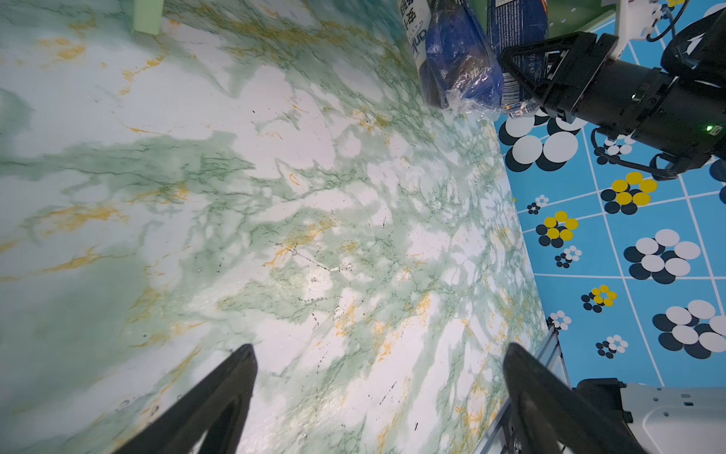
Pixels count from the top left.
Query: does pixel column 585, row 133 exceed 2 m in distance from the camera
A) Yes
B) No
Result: B)
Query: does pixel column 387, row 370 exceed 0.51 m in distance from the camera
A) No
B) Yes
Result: A)
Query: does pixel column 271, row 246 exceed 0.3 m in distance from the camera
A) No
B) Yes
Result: A)
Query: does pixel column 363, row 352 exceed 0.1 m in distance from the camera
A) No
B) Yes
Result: B)
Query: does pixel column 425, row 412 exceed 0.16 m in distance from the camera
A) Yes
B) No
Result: A)
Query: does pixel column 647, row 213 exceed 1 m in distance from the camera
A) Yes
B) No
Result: B)
